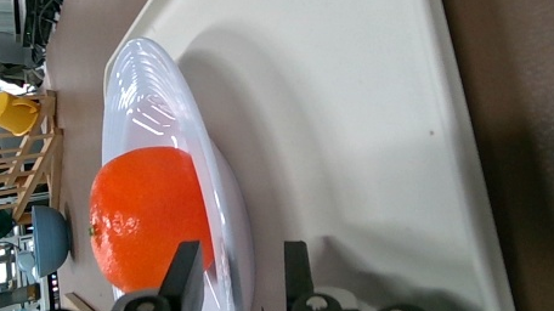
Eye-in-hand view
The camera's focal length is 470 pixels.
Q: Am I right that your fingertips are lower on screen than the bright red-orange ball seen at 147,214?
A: Yes.
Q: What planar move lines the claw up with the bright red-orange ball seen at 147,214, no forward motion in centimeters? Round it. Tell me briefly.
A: Approximately 4 cm left and 0 cm up.
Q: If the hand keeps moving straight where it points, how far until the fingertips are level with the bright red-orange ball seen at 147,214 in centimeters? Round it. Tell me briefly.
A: 4 cm in the pointing direction.
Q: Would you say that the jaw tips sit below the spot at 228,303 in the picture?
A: No.
